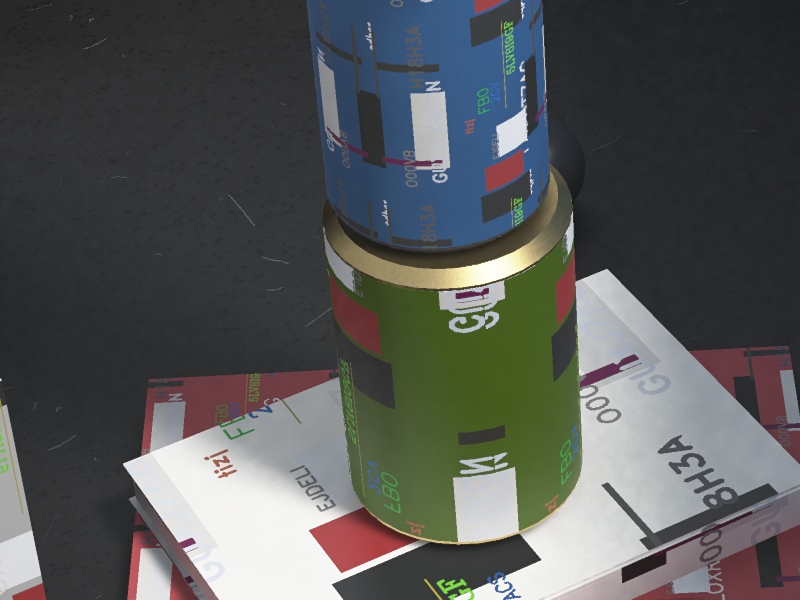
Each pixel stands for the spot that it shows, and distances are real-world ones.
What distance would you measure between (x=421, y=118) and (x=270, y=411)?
0.183 m

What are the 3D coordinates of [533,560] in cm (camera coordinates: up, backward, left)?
(-8.0, -92.4, -4.1)

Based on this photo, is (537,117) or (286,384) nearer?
(537,117)

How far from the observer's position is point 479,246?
868 millimetres

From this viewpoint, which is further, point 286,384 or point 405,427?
point 286,384

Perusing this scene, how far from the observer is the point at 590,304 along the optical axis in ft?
3.334

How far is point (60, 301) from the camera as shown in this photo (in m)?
1.079

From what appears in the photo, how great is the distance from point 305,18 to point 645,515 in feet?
1.134

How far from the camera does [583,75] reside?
116.4 centimetres

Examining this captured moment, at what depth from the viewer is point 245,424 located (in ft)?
3.219

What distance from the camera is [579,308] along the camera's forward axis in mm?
1015

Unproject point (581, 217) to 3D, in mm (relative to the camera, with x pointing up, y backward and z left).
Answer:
(30, -1096, -66)

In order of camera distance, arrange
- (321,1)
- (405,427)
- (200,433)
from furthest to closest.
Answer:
1. (200,433)
2. (405,427)
3. (321,1)

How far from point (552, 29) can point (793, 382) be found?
0.240 meters

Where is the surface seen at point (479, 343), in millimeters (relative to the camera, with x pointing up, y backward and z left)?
(-13, -875, -23)

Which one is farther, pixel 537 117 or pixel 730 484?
pixel 730 484

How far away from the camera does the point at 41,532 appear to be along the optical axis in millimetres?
986

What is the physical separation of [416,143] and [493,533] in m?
0.146

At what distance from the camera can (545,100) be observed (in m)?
0.862

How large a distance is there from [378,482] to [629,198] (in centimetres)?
22.1

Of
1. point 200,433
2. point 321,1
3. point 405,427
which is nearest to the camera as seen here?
point 321,1

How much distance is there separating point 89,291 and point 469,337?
9.76 inches

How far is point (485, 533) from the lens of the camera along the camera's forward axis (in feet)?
3.028
